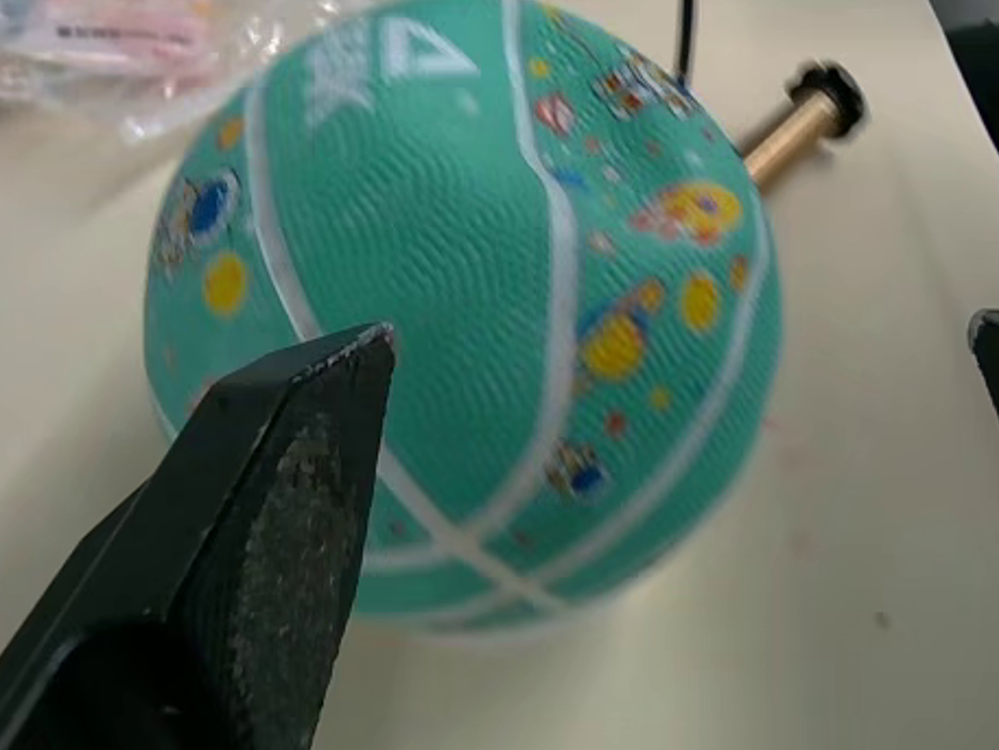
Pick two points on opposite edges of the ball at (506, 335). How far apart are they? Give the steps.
Actual size ~ 13.7 cm
Edge pixels: (243, 90), (700, 516)
Size in the image = sqrt((700 - 243)**2 + (516 - 90)**2) = 625 px
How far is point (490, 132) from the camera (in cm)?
17.1
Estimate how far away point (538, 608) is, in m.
0.182
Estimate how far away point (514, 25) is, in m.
0.200
